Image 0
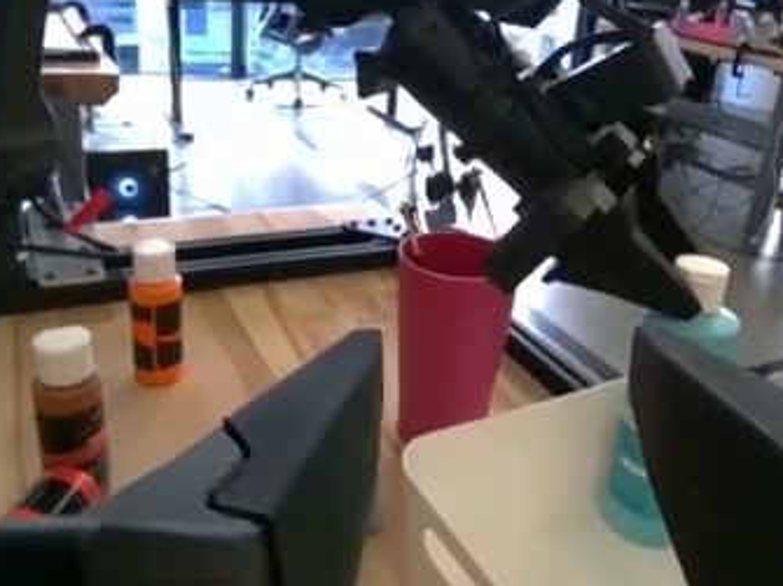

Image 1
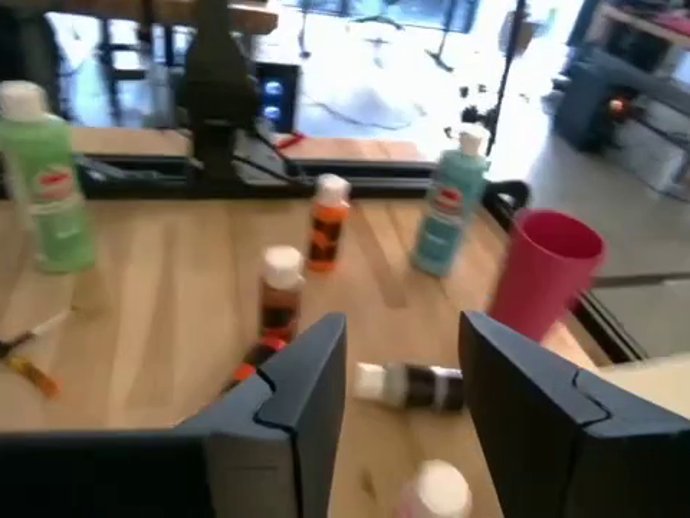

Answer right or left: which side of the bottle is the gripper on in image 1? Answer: Right.
